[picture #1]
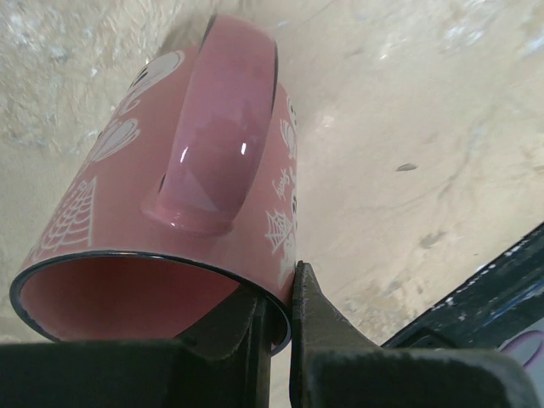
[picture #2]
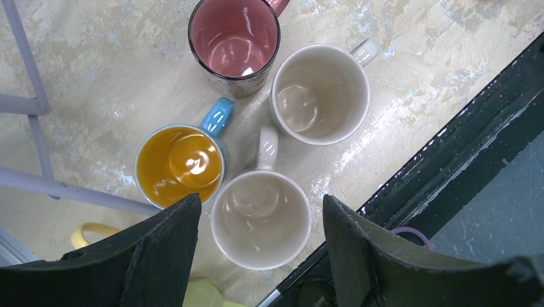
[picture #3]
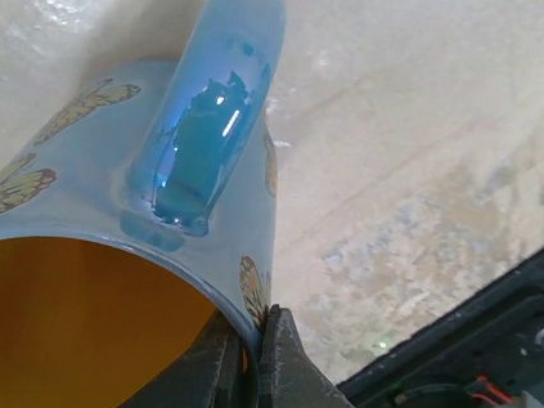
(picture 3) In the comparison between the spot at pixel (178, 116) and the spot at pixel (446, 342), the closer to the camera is the spot at pixel (178, 116).
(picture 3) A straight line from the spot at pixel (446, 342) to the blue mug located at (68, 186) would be 251 millimetres long.
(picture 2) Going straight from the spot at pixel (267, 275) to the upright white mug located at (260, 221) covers 87 millimetres.
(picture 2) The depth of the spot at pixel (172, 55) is 370 millimetres.
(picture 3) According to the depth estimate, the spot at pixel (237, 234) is 134 millimetres from the camera.
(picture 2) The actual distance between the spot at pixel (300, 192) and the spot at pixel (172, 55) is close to 257 millimetres.
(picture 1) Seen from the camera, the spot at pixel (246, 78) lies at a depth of 83 millimetres.
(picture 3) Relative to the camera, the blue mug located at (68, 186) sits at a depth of 118 millimetres.
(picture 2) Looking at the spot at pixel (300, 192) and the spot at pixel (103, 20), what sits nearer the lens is the spot at pixel (300, 192).
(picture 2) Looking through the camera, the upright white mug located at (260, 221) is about 375 millimetres away.
